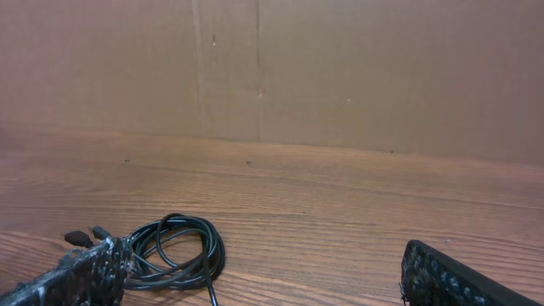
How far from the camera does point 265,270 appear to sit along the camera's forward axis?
31.7cm

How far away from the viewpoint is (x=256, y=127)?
0.649m

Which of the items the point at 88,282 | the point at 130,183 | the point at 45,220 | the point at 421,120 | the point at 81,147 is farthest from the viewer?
the point at 81,147

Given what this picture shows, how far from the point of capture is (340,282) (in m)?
0.300

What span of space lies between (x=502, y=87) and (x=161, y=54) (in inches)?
27.66

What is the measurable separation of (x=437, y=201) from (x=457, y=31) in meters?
0.309

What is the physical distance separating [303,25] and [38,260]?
0.560m

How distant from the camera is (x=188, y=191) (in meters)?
0.468

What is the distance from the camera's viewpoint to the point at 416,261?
0.281ft

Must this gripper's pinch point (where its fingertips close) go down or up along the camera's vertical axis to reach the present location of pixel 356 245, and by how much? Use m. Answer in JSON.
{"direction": "down", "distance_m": 0.084}

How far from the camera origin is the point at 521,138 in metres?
0.536

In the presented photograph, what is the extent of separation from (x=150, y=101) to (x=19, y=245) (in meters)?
0.409

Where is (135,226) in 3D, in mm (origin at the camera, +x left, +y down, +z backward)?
(189, 106, -388)

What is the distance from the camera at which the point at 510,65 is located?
0.494 metres

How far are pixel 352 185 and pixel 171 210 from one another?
11.85 inches

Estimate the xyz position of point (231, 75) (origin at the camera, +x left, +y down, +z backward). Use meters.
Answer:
(0.084, -0.170, -0.614)

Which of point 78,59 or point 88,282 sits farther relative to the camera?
point 78,59

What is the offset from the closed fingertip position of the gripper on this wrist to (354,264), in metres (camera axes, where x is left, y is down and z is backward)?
(-0.100, 0.097, -0.226)

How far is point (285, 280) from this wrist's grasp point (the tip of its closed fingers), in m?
0.235

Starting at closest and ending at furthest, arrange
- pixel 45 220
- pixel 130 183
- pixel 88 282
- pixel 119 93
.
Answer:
pixel 88 282, pixel 45 220, pixel 130 183, pixel 119 93

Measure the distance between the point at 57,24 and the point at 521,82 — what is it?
1.001 m

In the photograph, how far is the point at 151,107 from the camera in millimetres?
689

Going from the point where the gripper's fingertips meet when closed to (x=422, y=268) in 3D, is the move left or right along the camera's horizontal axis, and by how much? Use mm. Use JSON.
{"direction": "right", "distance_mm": 46}

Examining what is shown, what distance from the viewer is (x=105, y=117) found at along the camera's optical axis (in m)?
0.732

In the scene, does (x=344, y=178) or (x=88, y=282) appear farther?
(x=344, y=178)

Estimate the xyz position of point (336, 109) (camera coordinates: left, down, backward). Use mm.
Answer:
(-143, -91, -592)
